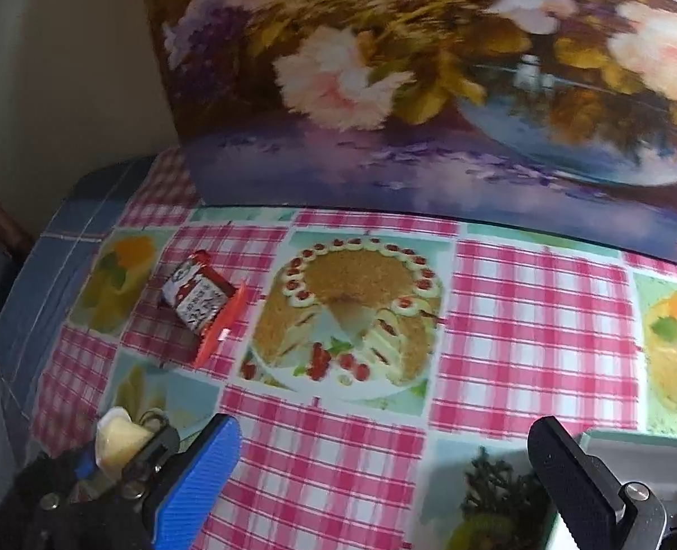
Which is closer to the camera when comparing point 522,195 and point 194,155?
point 522,195

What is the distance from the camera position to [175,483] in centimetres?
6.7

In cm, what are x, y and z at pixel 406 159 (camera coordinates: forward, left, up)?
(21.1, -4.2, 7.5)

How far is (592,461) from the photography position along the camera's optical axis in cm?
6.1

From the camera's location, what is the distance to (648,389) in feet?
0.42

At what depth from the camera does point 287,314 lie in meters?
0.22

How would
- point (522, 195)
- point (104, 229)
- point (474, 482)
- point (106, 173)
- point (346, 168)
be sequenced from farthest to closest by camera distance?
point (106, 173) > point (104, 229) > point (346, 168) > point (522, 195) > point (474, 482)

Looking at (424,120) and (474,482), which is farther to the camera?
(424,120)

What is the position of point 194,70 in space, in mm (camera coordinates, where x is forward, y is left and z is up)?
(212, 113, 157)

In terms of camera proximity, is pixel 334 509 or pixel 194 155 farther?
pixel 194 155

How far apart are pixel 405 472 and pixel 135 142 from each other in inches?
20.84

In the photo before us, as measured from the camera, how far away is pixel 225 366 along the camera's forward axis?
20.6cm

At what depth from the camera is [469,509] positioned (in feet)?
0.42

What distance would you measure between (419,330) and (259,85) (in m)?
0.19

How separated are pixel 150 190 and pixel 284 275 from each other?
0.25m

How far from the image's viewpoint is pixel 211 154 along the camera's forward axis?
0.861 feet

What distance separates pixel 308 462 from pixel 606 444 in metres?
0.15

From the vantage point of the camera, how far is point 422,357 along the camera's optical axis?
17.9cm

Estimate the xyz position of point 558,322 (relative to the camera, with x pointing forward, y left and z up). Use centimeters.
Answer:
(16.8, -12.6, -2.5)

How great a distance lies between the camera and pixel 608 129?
5.56 inches

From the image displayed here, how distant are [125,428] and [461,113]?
275 mm

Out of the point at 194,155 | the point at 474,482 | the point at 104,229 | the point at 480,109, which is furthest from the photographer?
the point at 104,229

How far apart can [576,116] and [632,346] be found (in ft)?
0.46
